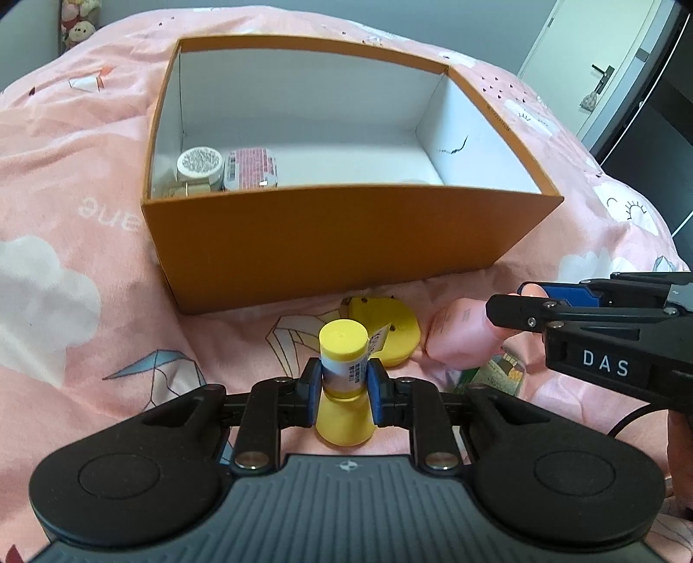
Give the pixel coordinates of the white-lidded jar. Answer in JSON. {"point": [199, 166]}
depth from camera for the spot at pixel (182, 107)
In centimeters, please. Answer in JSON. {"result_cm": 25.6}
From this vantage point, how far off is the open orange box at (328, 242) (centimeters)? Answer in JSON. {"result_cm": 18.6}
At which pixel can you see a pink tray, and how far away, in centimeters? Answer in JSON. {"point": null, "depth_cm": null}
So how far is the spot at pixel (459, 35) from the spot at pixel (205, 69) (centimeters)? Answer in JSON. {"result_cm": 234.2}
